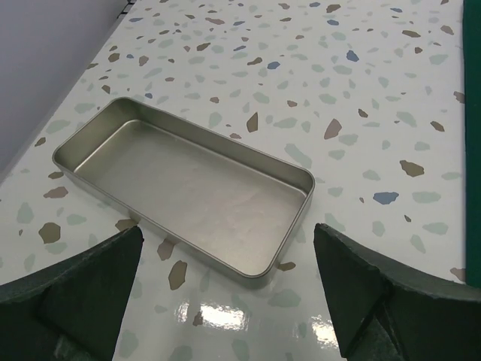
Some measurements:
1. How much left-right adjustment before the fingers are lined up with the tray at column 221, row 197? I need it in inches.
0.4 inches left
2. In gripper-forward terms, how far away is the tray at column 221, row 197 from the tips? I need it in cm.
approx. 6.8 centimetres
